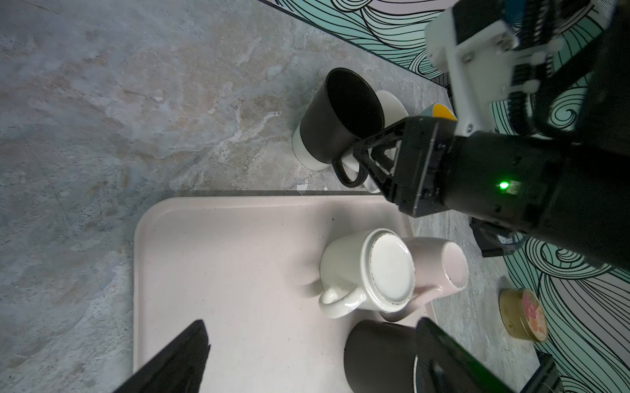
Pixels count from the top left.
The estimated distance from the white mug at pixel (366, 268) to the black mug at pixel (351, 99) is 201 mm.
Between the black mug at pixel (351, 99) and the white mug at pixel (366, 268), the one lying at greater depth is the black mug.
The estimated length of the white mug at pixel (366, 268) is 107 mm.
